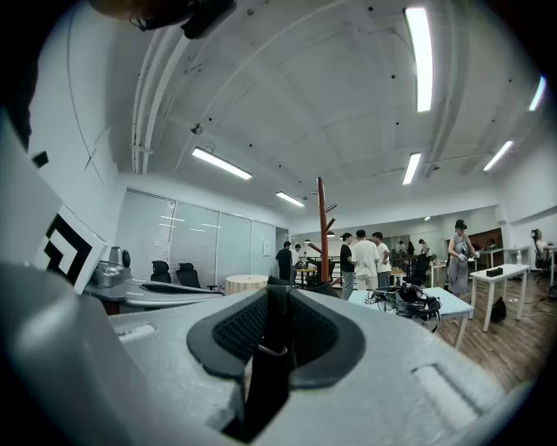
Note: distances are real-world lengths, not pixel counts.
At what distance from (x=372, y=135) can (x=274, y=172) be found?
270.5 cm

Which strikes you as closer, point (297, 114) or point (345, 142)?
point (297, 114)

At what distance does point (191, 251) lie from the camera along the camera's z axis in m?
2.60

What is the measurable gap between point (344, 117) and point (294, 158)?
1.58 metres

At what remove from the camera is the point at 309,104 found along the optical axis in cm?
181.4

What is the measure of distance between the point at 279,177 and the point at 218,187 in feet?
6.09

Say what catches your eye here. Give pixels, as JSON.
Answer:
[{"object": "white desk", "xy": [450, 304]}]

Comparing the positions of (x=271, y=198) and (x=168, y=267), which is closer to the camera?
(x=168, y=267)

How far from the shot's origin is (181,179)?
101.08 inches

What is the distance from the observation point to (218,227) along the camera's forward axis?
3.16 m

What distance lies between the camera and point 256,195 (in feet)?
14.18

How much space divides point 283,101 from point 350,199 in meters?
3.80

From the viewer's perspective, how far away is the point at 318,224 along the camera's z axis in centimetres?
512.0

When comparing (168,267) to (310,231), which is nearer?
(168,267)

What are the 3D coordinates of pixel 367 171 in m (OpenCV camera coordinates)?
(2.693, -1.590, 3.424)

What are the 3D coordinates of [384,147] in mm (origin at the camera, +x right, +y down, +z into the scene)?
(2544, -1836, 2430)

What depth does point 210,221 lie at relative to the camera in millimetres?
3033

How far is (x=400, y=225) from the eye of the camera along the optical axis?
3.64 meters
